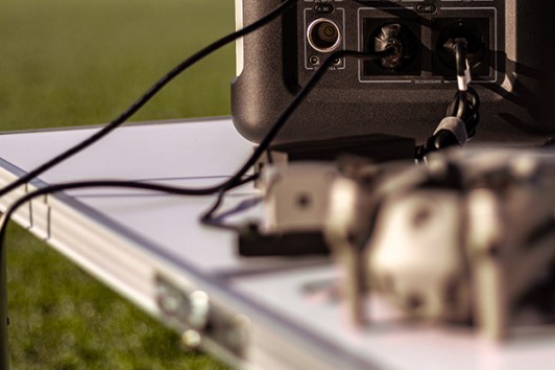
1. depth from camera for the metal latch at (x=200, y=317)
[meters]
about 1.090 m
